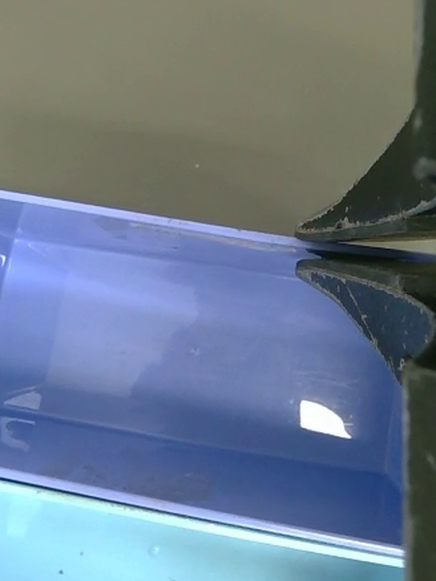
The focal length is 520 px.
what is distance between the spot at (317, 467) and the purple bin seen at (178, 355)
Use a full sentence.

Measured point to point, the spot at (317, 467) and the purple bin seen at (178, 355) are 65 mm apart.

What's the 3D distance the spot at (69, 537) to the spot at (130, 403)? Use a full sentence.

The vector from the spot at (69, 537) to the spot at (130, 403) has a length of 58 mm.

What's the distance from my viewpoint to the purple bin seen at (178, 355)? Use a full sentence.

From the look of it, the purple bin seen at (178, 355) is 206 mm from the camera.

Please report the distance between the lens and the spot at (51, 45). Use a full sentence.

The distance from the camera to the spot at (51, 45) is 220 mm.

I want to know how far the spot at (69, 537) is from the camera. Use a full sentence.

Seen from the camera, the spot at (69, 537) lies at a depth of 214 mm.

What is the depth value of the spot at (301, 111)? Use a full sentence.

From the lens, the spot at (301, 111) is about 208 mm away.

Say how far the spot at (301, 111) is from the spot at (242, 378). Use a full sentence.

The distance from the spot at (301, 111) to the spot at (242, 378) is 110 mm.

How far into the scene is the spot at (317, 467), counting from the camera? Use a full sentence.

From the lens, the spot at (317, 467) is about 194 mm away.

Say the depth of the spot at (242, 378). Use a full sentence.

The spot at (242, 378) lies at roughly 203 mm from the camera.

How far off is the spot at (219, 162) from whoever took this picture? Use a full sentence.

In this image, the depth of the spot at (219, 162) is roughly 210 mm.

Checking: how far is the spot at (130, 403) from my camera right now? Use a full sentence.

Looking through the camera, the spot at (130, 403) is about 206 mm away.

